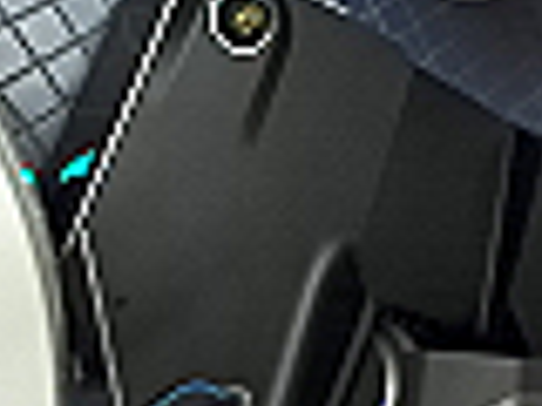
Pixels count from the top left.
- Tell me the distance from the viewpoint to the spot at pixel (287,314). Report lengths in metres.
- I'd estimate 0.499m.
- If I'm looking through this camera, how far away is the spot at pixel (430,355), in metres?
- Approximately 0.441m.
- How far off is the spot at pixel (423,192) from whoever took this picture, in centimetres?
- Roughly 60.5cm.
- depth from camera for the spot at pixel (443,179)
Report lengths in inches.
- It's 24.4in away.
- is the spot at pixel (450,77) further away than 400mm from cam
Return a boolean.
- True
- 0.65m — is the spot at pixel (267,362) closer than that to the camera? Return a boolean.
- True
